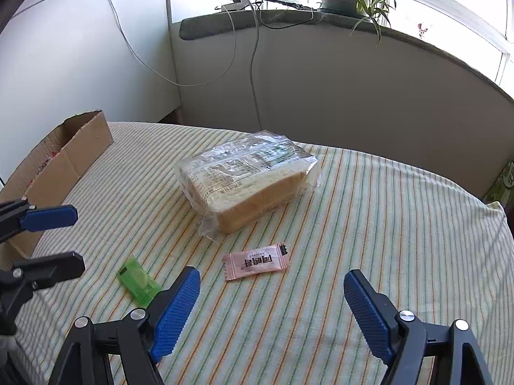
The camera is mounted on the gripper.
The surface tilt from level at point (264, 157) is 10°.
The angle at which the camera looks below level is 46°.
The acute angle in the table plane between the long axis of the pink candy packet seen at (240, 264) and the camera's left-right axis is 10°.
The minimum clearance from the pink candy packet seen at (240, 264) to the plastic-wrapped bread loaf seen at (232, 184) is 16 millimeters.
